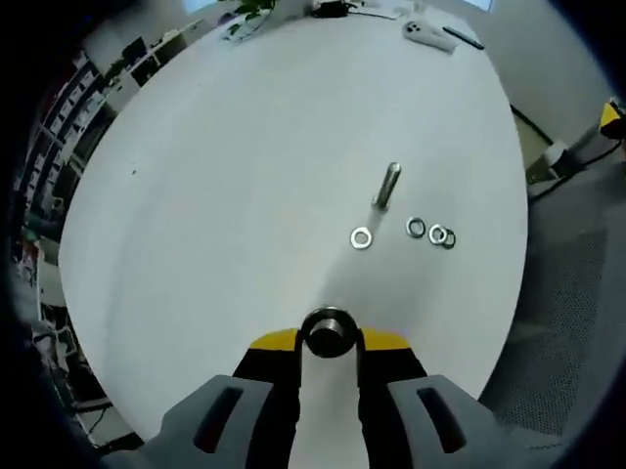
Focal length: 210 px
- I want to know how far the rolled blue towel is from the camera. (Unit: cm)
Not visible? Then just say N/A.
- N/A
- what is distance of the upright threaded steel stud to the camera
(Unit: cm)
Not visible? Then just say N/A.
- About 14.3 cm
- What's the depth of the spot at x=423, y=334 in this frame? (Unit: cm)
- About 15.5 cm
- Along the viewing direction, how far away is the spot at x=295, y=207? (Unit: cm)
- About 19.2 cm
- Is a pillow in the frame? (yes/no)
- No
